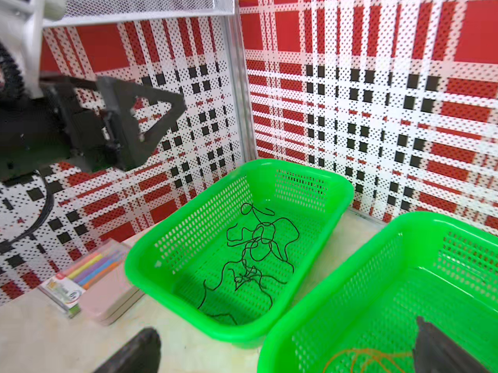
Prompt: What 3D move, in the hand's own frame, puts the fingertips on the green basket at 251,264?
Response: left by 6.4 centimeters, down by 23.1 centimeters, forward by 32.5 centimeters

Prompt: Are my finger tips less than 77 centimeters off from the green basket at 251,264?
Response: yes

